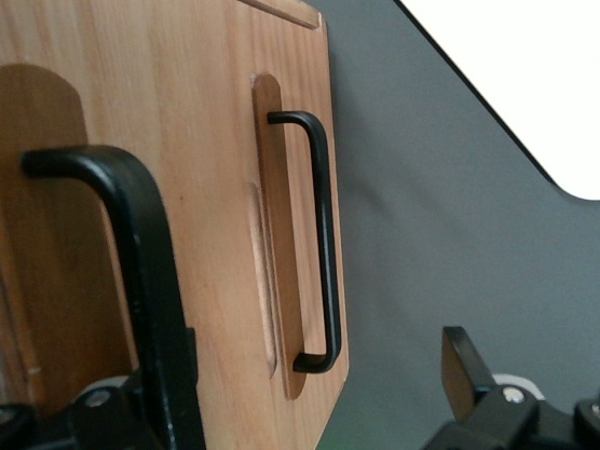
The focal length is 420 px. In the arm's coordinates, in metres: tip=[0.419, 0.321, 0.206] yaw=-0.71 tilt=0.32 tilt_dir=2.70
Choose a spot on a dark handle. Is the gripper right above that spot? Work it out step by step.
Dark handle: at (307, 363)
Spot straight below the gripper: (409, 198)
Offset right in the image ≈ -0.045 m
Offset up in the image ≈ -0.082 m
Image right, in the arm's axes = (cos(yaw), sin(yaw)) = (cos(-0.71), sin(-0.71)) = (0.758, -0.652)
Image up, in the arm's axes = (-sin(yaw), cos(yaw)) = (0.652, 0.758)
Move = offset right × image right + offset up × image up = -0.045 × (0.758, -0.652) + (-0.082) × (0.652, 0.758) = (-0.088, -0.033) m
New position = tip + move = (0.419, 0.321) + (-0.088, -0.033) = (0.331, 0.288) m
Length of the move = √((-0.088)² + (-0.033)²) = 0.094 m
Lined up (within 0.02 m)? 0.094 ≥ 0.02, so no
